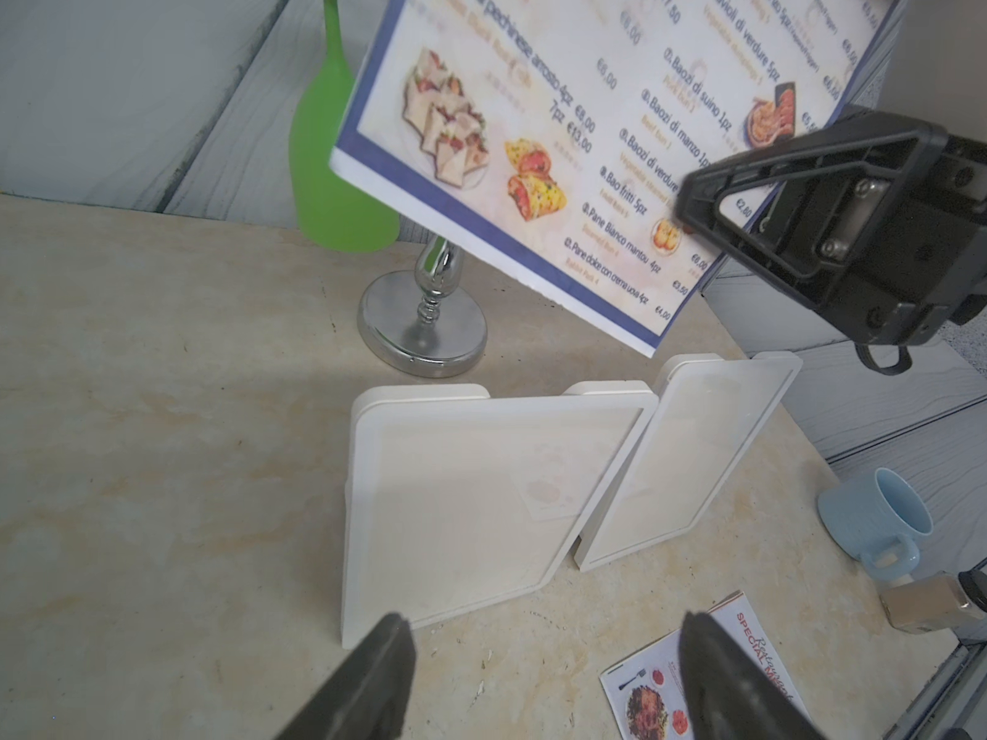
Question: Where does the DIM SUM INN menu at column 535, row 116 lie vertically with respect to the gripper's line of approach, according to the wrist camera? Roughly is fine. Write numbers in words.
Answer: ten centimetres up

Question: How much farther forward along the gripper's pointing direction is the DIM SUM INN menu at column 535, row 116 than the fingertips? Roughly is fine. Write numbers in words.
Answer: eight centimetres

